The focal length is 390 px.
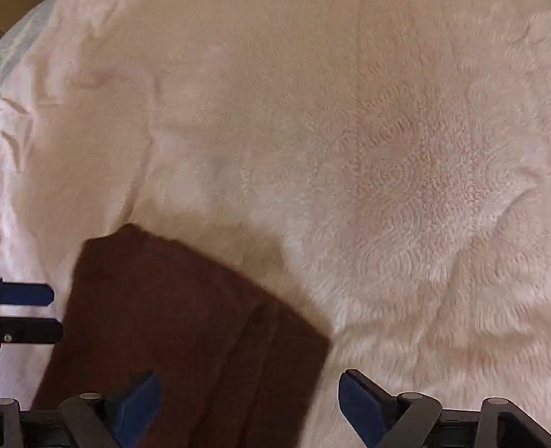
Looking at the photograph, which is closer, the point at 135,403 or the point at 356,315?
the point at 135,403

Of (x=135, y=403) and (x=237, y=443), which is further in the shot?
(x=237, y=443)

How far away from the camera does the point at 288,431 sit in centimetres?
19.0

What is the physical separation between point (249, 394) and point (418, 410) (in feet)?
0.476

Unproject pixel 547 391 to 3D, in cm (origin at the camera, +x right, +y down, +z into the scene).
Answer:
(13.7, 7.5, 14.7)

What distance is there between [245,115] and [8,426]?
0.943 feet

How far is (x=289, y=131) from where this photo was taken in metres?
0.289

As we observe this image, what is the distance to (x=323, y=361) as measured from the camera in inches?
8.00

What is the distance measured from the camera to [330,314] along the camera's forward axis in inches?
8.49

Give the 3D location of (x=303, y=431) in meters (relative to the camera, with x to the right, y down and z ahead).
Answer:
(0.016, 0.109, 0.187)

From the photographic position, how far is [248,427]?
0.199m

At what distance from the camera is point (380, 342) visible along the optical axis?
19.7 cm

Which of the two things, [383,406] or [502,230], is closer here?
[383,406]

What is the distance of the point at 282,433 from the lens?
0.191 m

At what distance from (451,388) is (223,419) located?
5.06 inches

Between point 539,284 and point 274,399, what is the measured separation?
0.160 metres

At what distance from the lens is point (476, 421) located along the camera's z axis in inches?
3.05
